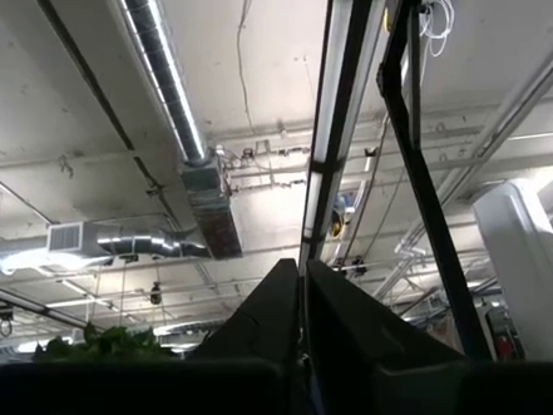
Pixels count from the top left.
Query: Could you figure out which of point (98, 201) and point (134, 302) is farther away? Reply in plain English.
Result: Point (134, 302) is farther.
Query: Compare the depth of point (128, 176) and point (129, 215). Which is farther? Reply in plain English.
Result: Farther: point (129, 215)
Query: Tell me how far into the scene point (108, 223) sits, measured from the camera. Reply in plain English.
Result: Roughly 11.0 ft from the viewpoint.
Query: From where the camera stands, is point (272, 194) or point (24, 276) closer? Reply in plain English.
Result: Point (272, 194) is the nearer one.
